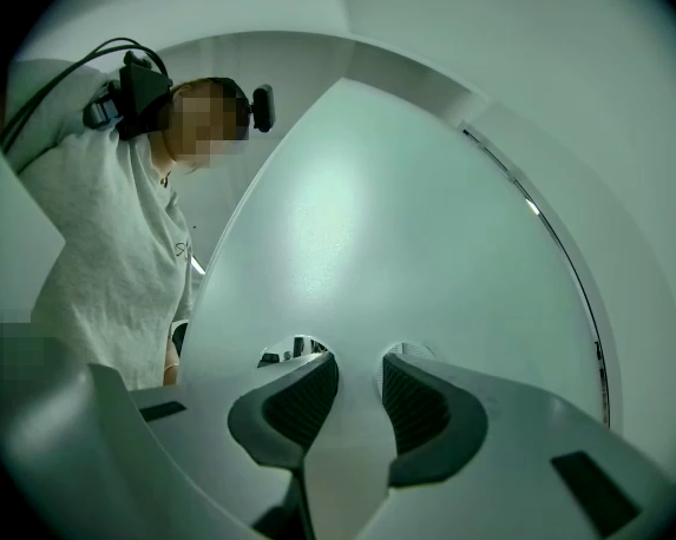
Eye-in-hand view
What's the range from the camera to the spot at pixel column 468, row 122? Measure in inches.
27.9 in
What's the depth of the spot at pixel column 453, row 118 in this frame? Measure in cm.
83.9 cm
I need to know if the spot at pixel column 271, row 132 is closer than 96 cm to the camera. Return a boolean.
false
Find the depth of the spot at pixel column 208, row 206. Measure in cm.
278.3 cm
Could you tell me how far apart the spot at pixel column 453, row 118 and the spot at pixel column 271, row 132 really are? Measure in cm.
202.1 cm
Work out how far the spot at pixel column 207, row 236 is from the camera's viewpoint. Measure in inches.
136.3 in
